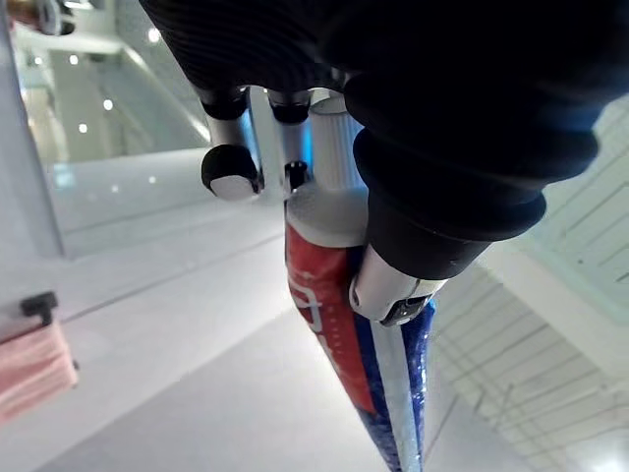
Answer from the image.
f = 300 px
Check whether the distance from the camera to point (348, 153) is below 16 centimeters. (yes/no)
yes

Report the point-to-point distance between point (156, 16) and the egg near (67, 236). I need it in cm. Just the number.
no egg visible

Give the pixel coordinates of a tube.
(329, 334)

